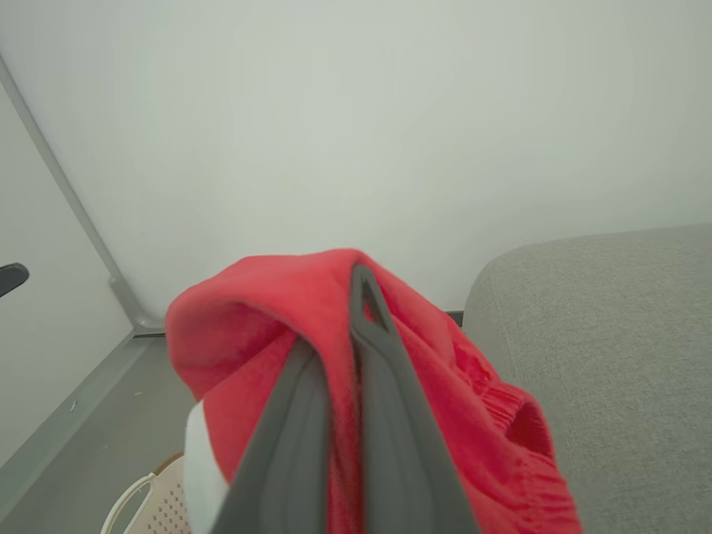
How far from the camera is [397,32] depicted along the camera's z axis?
64.0 centimetres

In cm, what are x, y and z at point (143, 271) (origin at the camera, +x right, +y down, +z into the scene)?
(-58.5, 1.0, 97.4)

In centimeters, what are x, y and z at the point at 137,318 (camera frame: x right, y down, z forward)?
(-65.4, 15.3, 104.8)

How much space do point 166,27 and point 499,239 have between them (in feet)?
2.520

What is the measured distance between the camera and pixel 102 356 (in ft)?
3.100

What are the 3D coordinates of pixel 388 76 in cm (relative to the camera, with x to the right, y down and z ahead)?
(5.5, -33.2, 67.1)

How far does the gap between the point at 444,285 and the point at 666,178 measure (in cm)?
41.6

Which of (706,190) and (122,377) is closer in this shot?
(706,190)

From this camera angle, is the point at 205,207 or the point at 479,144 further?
the point at 205,207

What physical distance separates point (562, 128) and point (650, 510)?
23.42 inches

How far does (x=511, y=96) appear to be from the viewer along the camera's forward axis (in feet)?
2.128

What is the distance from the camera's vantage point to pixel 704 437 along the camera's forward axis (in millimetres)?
255

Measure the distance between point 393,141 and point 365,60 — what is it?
14.3 centimetres

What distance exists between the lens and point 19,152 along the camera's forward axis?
2.662 ft

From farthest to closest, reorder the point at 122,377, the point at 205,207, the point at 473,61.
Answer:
the point at 122,377 > the point at 205,207 > the point at 473,61

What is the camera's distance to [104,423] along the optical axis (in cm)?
91.3

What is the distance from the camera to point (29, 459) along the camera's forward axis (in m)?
0.717

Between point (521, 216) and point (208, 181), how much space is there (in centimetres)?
66.0

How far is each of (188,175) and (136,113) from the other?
0.542ft

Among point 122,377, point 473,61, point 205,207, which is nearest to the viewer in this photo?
point 473,61

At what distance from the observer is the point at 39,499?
2.369ft

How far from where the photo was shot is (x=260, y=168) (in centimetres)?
78.9

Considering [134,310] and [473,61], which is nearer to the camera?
[473,61]
